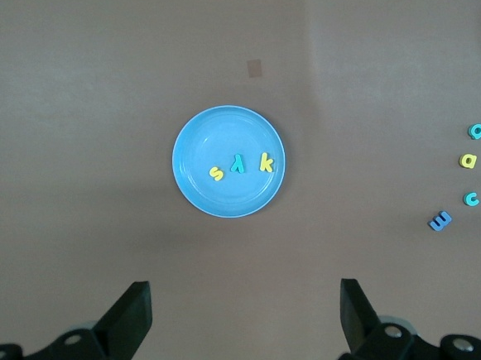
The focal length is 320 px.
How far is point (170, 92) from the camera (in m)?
0.569
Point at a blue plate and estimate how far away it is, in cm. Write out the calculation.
Position in the image: (221, 132)
Opposite edges: (188, 121), (268, 201)
Size in pixels = sqrt((268 - 188)^2 + (201 - 121)^2) = 113 px
Real size ≈ 19.8 cm
Depth = focal length * real size / size in pixels = 320 * 19.8 / 113 = 56.1 cm
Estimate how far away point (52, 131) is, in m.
0.579
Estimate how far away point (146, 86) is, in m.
0.568
